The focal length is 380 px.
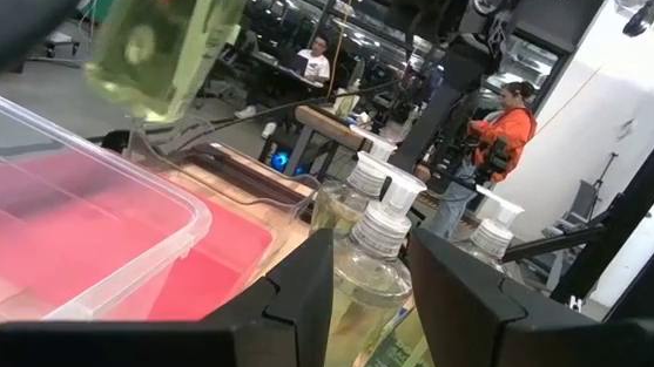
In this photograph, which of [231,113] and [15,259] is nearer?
[15,259]

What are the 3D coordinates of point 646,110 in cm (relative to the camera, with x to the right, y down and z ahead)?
(302.5, -68.9, 345.8)

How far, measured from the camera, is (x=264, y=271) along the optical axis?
521 mm

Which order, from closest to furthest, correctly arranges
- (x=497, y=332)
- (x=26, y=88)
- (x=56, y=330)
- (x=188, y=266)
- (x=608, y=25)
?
(x=56, y=330)
(x=497, y=332)
(x=188, y=266)
(x=26, y=88)
(x=608, y=25)

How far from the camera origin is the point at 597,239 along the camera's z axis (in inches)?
24.02

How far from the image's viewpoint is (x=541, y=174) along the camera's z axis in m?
3.71

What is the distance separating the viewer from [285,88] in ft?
14.90

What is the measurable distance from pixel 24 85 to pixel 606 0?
16.512 ft

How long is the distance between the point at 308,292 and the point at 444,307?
3.1 centimetres

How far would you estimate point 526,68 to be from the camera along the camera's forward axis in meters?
3.75

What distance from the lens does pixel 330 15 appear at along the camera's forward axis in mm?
4394

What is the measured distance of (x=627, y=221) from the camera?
589mm

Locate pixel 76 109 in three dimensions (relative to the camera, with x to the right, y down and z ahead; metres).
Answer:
(-1.829, -0.542, 2.822)

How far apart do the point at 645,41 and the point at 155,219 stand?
4585 mm

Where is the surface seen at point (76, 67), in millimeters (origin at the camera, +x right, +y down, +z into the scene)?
(-2371, -1104, 3653)

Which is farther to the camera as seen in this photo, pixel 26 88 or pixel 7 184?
pixel 26 88

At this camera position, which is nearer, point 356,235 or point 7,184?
point 356,235

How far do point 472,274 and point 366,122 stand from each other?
215.4cm

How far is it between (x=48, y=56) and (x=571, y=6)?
4.97 meters

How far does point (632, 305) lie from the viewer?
248.0 cm

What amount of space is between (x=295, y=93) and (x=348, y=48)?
80.1 centimetres

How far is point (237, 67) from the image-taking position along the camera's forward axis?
471.1 cm

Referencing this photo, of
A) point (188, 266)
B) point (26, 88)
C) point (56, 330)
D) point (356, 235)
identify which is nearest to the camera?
point (56, 330)
